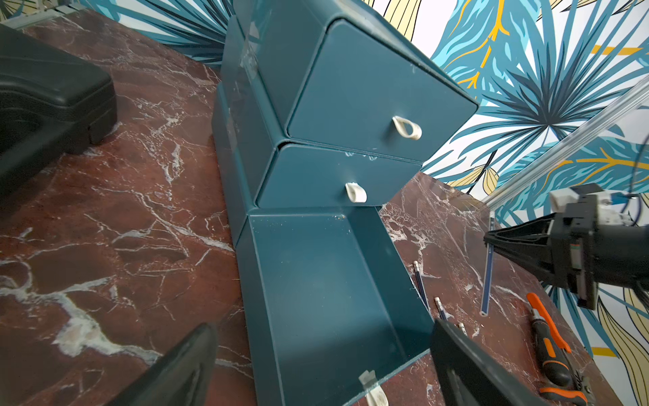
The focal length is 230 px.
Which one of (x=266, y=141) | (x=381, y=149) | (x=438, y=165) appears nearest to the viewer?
(x=266, y=141)

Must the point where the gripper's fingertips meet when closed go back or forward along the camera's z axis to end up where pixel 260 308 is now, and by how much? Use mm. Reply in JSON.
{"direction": "forward", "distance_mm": 85}

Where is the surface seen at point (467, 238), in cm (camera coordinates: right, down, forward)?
(35.8, 8.5, 56.6)

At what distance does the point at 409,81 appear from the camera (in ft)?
0.534

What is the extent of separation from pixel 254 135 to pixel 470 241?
22.69 inches

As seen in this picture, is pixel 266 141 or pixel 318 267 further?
pixel 318 267

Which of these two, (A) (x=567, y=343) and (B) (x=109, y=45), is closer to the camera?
(B) (x=109, y=45)

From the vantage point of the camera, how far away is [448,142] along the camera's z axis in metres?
0.665

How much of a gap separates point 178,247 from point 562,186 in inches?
38.26

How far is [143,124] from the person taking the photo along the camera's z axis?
0.296 m

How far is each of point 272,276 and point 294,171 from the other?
12.5cm

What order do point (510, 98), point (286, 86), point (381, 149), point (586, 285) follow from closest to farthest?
point (286, 86) < point (381, 149) < point (586, 285) < point (510, 98)

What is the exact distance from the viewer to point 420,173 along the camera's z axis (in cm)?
67.2

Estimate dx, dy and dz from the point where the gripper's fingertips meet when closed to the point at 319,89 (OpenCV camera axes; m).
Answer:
(-0.003, -0.115, 0.043)

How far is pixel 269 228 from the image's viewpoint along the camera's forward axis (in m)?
0.286

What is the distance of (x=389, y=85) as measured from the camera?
0.520ft

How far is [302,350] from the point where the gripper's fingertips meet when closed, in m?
0.156

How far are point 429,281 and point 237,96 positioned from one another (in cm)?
38.6

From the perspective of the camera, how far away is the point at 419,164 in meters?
0.263

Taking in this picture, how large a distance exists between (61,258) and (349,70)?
10.11 inches

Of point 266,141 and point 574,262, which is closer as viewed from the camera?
point 266,141

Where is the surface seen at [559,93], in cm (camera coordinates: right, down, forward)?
(60.8, -26.3, 58.6)

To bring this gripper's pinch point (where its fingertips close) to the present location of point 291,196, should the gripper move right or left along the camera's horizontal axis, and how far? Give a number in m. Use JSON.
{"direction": "left", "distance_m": 0.030}

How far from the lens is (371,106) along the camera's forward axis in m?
0.166

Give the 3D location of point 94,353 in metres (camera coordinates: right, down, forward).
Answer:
(-0.162, 0.100, 0.160)

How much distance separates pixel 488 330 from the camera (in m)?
0.391

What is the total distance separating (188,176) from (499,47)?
67.1cm
